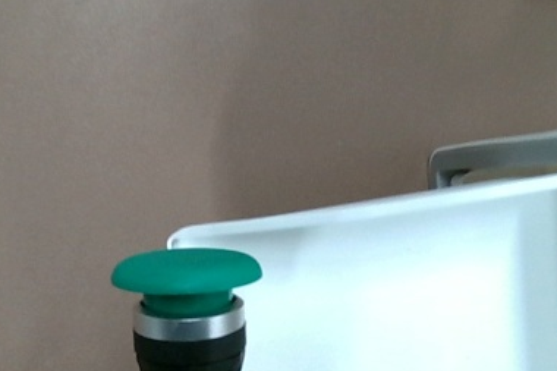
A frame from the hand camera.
Q: Which way must the drawer seen at (418,321) move to reach the green cap seen at (186,270), left or right?
A: left
Q: i need to know: does the drawer seen at (418,321) go farther from the camera or closer to the camera when it's moved to the green cap seen at (186,270)?
A: closer
